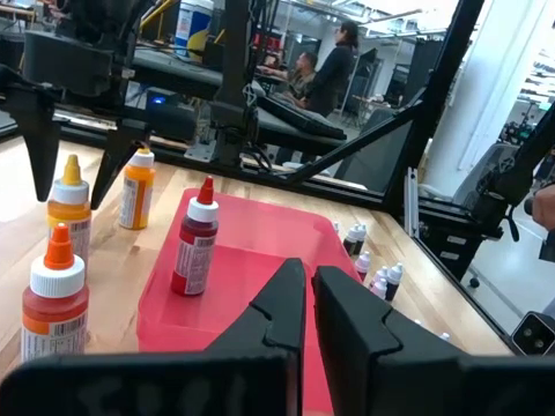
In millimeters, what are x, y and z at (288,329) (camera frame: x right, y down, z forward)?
(2, 21, 64)

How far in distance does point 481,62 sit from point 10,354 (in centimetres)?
442.9

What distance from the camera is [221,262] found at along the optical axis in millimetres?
463

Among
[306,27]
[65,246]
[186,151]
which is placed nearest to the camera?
[65,246]

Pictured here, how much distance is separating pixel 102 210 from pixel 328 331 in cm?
50.2

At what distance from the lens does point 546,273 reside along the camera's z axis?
2681 millimetres

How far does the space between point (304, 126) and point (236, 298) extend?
2.530 ft

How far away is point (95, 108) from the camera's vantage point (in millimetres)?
320

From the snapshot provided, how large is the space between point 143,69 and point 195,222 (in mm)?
905

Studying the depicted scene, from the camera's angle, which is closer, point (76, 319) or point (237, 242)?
point (76, 319)

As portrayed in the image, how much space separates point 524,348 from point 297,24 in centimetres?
408.5

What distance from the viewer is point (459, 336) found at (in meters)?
0.451

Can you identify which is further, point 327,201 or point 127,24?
point 327,201

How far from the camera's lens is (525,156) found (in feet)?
2.462

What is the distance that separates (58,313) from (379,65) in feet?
14.454

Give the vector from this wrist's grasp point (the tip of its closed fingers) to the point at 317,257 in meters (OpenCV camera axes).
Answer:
(0.043, 0.046, 0.398)

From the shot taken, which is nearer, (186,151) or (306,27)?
(186,151)

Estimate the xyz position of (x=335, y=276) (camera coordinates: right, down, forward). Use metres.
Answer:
(0.014, 0.017, 0.090)

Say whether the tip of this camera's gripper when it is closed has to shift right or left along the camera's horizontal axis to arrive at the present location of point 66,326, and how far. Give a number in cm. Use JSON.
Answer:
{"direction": "left", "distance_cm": 14.6}

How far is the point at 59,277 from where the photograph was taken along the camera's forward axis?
0.227 m

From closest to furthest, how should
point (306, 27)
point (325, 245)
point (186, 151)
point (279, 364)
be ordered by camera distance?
point (279, 364) → point (325, 245) → point (186, 151) → point (306, 27)

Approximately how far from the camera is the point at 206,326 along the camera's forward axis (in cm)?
35.9

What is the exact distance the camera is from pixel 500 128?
3649mm

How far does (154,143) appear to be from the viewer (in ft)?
2.663

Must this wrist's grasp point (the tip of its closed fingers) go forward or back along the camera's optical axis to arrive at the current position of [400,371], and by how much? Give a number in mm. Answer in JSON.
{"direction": "back", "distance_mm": 58}

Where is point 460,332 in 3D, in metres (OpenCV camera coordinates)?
(0.228, 0.155, 0.460)

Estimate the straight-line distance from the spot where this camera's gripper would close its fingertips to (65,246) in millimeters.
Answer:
186
